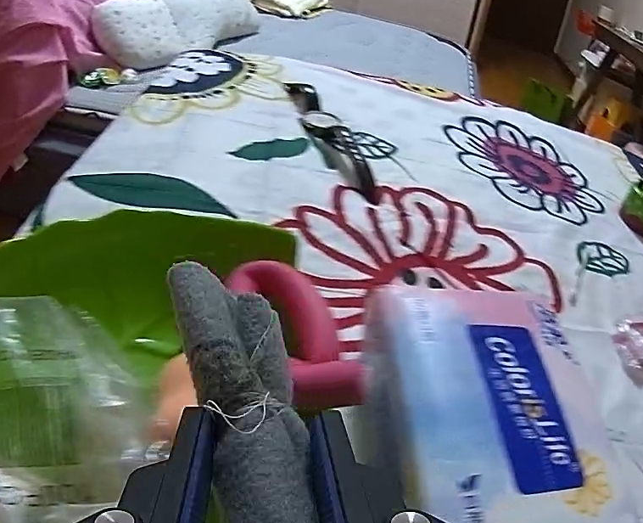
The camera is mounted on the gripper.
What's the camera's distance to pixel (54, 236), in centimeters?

20.2 centimeters

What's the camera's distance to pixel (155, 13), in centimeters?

132.0 centimeters

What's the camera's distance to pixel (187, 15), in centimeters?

143.8 centimeters

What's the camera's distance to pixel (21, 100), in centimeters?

111.0 centimeters

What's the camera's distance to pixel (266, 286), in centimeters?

20.1 centimeters

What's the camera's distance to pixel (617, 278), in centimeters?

34.1 centimeters

